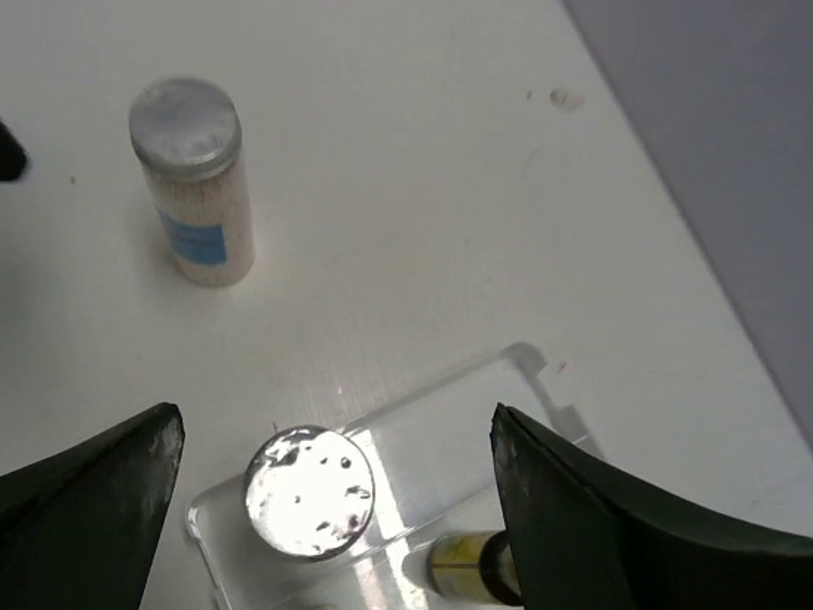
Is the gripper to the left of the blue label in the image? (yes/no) No
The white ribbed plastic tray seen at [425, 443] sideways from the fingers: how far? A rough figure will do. 2 inches right
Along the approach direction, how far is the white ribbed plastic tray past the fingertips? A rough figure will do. 5 inches
